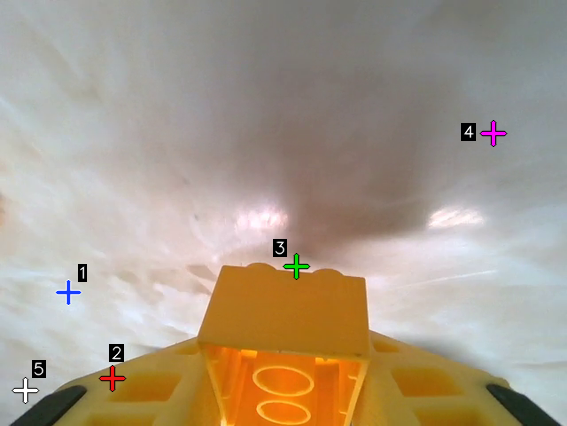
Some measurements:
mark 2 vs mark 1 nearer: mark 2
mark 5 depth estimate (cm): 25.1
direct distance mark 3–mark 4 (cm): 7.0
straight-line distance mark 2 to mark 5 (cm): 25.9
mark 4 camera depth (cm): 8.1
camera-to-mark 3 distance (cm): 12.0
